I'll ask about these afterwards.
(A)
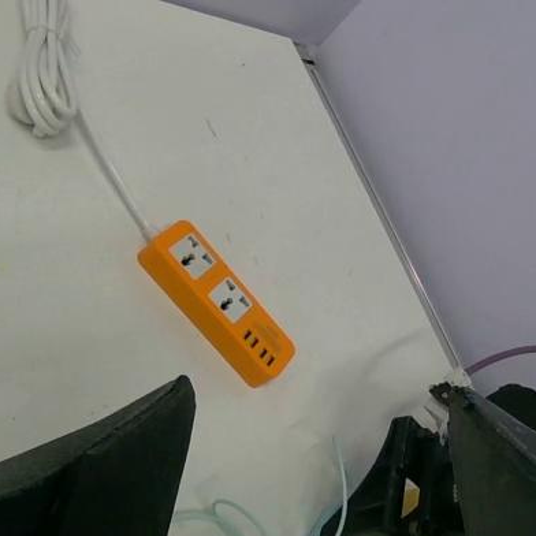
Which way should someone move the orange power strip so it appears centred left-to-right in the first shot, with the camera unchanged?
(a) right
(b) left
(a) right
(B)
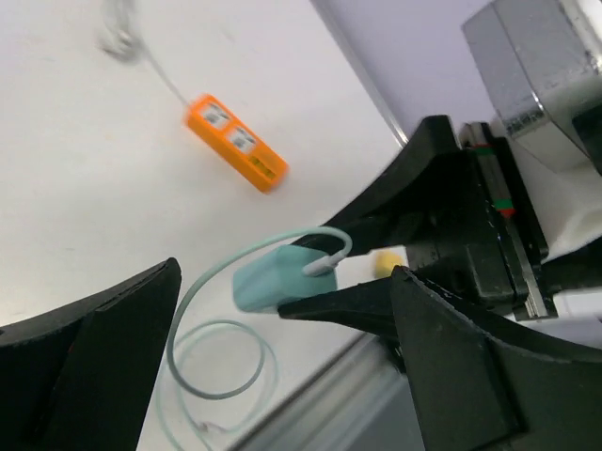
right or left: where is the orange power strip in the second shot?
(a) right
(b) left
(b) left
